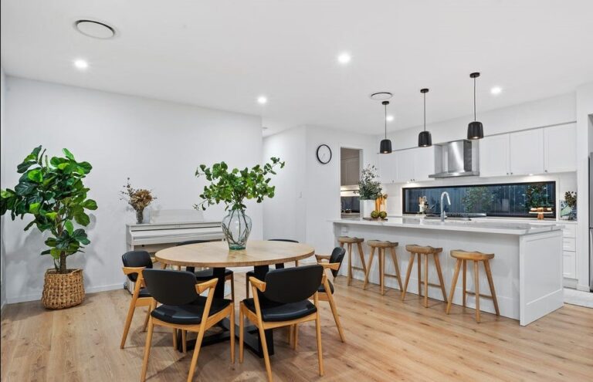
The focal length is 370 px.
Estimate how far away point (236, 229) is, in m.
3.19
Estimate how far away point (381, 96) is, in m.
5.21
